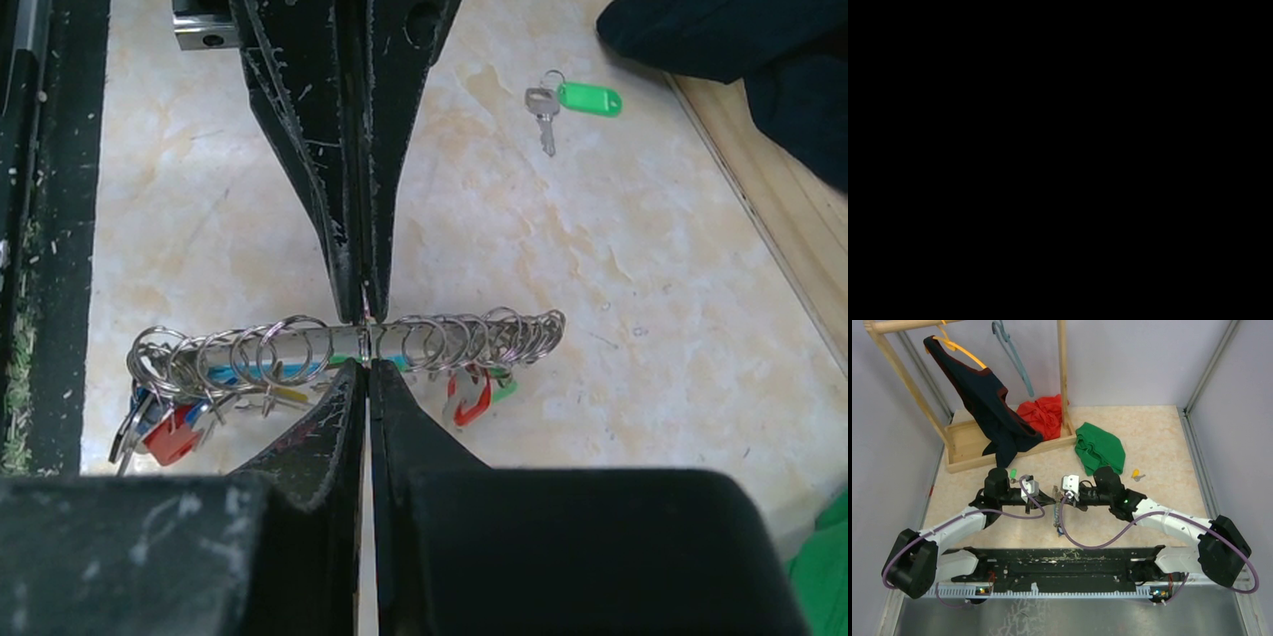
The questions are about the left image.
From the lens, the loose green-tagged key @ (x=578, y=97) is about 0.39 m away.
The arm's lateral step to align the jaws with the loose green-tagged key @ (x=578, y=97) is 0.14 m to the right.
